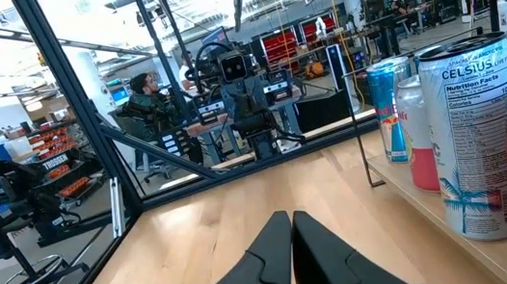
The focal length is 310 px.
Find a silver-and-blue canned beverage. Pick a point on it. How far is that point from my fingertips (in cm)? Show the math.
Where the fingertips would meet: at (289, 226), depth ≈ 10.9 cm
Silver-and-blue canned beverage: at (389, 71), depth ≈ 38.6 cm
Ahead = object depth − fingertip depth = 38.6 − 10.9 = 27.7 cm
Right of the fingertips ≈ 15.1 cm
Down from the fingertips ≈ -14.5 cm
Total distance = √(ahead² + right² + down²) = √(27.7² + 15.1² + (-14.5)²) = 34.7 cm
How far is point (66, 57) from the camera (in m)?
0.69
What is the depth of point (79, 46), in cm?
363.8
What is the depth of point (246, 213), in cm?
57.3
